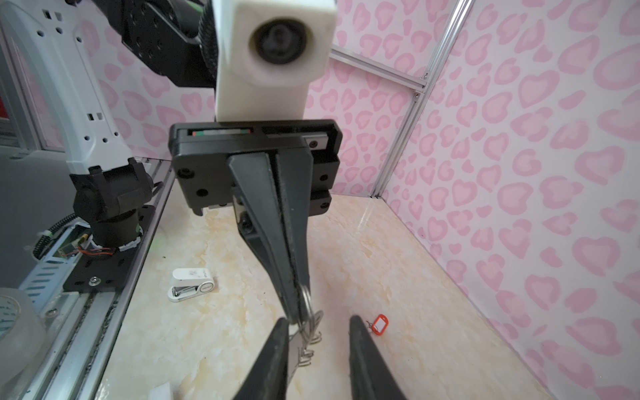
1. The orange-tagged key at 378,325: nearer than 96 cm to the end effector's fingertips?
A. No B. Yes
B
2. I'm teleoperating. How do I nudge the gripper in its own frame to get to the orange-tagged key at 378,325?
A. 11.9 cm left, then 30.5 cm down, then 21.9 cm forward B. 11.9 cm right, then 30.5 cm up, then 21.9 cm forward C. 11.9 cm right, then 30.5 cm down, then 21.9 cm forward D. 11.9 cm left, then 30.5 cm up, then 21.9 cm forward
C
